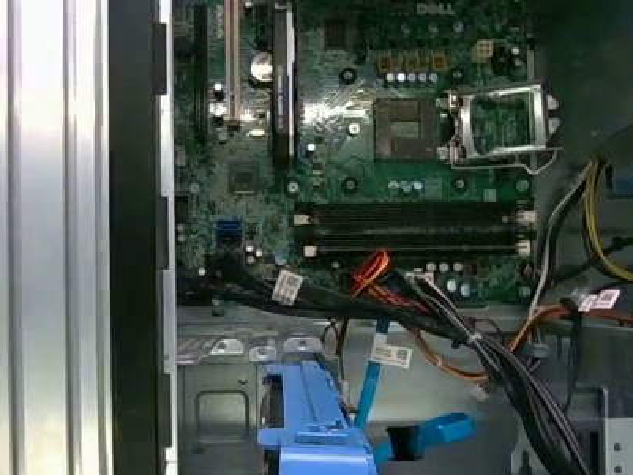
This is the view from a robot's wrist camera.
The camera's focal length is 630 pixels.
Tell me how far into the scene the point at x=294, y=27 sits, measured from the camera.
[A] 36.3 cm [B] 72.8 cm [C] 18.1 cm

A

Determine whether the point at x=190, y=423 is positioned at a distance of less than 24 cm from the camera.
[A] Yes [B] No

B

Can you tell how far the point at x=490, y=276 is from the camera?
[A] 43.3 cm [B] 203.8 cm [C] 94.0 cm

A

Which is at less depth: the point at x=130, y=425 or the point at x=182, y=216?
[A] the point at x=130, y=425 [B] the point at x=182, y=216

A

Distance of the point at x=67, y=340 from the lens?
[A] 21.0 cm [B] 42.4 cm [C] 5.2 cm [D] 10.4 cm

B

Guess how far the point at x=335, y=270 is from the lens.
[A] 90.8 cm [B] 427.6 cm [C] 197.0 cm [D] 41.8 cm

D

